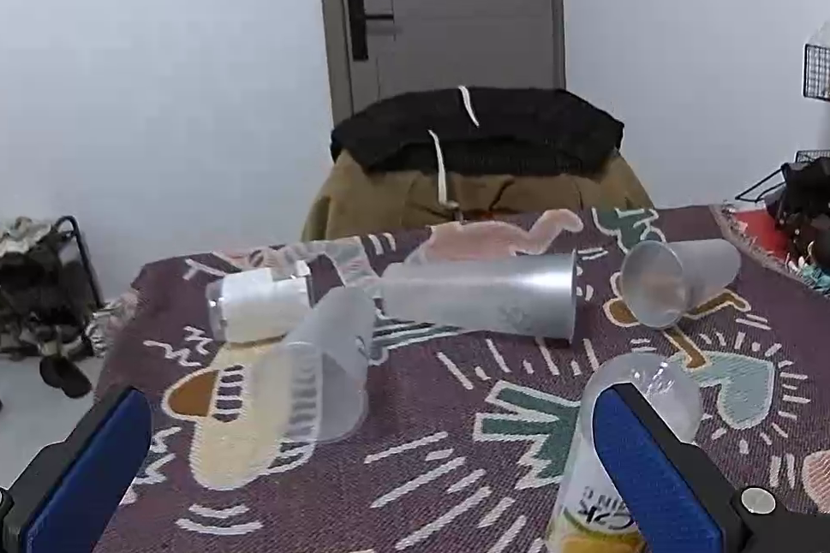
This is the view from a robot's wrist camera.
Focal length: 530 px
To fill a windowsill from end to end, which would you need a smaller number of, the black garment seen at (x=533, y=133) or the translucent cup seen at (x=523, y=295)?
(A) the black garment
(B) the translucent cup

(A) the black garment

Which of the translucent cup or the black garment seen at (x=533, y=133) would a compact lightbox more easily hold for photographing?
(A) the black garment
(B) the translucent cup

(B) the translucent cup

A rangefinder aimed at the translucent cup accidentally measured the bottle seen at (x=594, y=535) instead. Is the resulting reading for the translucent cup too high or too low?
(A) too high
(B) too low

(B) too low

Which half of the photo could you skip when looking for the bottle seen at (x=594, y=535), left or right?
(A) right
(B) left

(B) left

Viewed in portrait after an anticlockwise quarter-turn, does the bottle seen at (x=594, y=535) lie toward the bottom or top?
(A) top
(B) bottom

(A) top

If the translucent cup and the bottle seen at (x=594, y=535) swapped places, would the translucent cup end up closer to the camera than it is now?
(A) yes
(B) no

(A) yes

